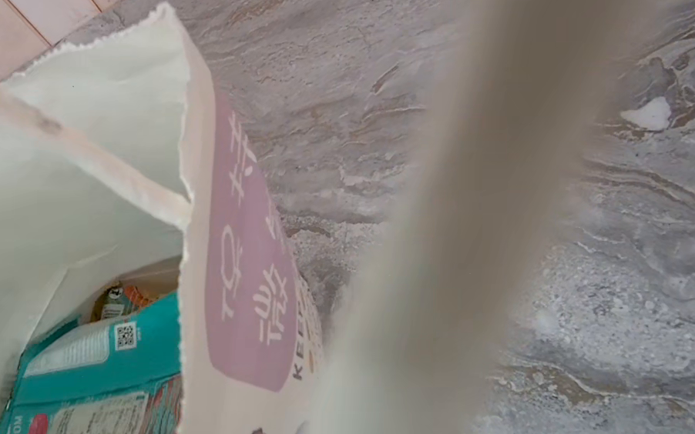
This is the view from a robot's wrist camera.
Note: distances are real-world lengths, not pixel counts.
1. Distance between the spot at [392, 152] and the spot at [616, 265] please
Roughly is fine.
Around 135 mm
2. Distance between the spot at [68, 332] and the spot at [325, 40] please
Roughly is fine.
Around 286 mm
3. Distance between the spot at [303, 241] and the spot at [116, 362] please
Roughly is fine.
Around 177 mm
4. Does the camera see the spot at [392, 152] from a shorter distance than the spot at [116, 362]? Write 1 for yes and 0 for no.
0
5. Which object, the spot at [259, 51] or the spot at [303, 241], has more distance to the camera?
The spot at [259, 51]
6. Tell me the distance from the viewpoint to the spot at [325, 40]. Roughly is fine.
Around 420 mm
